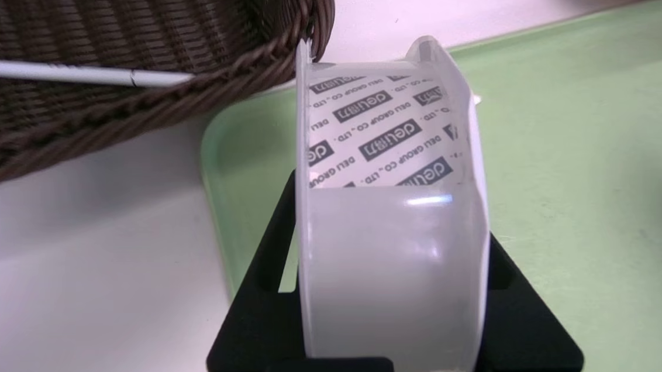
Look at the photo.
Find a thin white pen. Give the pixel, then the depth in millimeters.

(80,74), 249 millimeters

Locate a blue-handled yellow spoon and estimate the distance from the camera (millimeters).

Blue-handled yellow spoon not visible.

